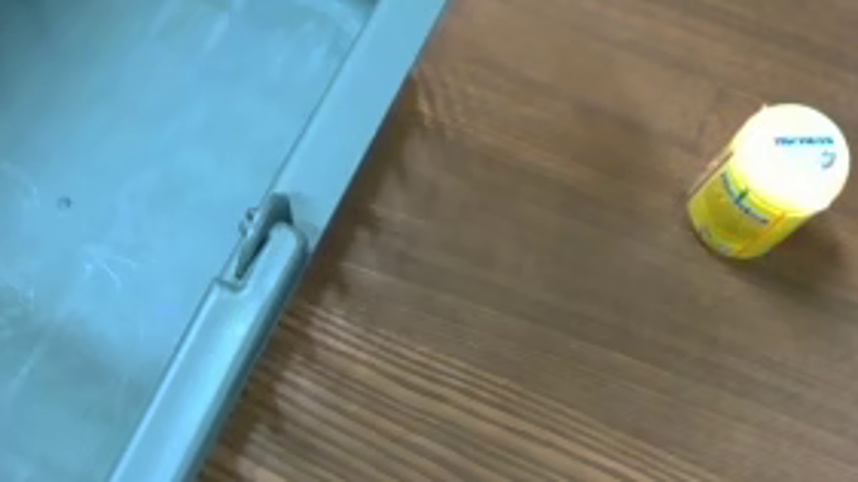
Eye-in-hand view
How wide should I open the fingers to get around the tin can? No need to be exact. Answer in a sentence.
The estimated width of the tin can is 52 mm.
Tell me how far into the scene the tin can sits, measured from the camera. No need to be exact. Answer in a sentence.
The tin can sits 486 mm from the camera.
